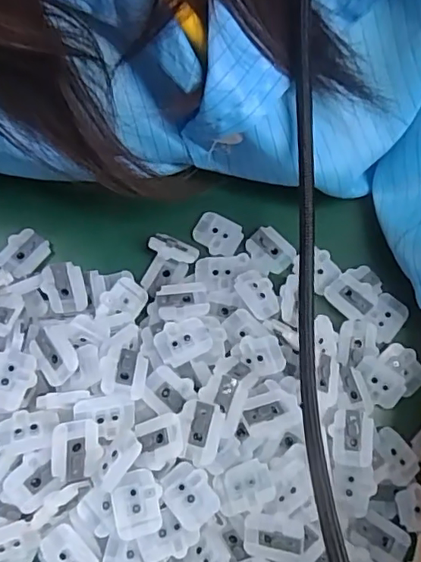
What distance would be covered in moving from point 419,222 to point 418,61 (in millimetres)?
66

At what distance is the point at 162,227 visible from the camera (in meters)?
0.254

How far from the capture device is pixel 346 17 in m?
0.186

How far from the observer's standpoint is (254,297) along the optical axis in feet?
0.746

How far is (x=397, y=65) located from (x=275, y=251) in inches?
3.60

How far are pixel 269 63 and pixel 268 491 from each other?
0.495 ft

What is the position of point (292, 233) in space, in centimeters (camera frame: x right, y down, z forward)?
(3.8, -2.2, 24.9)

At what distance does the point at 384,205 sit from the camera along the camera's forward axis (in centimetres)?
24.1

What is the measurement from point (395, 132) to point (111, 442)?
0.529 ft

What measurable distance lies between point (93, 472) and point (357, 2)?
0.187m

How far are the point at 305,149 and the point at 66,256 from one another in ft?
0.393

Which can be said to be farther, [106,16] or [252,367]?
[252,367]

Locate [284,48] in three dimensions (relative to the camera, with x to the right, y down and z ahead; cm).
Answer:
(2.6, -8.1, 18.8)

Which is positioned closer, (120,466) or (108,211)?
(120,466)

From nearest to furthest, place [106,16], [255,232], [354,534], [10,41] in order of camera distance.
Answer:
[10,41] < [106,16] < [354,534] < [255,232]

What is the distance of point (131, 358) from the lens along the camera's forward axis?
204mm

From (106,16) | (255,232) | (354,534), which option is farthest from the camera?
(255,232)

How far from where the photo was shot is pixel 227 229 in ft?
0.815

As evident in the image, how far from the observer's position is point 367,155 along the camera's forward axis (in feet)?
0.702

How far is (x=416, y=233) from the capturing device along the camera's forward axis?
0.732 feet

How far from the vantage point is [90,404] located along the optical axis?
19.6 centimetres

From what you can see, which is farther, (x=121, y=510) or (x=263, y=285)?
(x=263, y=285)

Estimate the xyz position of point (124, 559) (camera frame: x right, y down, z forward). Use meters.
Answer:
(-0.030, 0.099, 0.195)
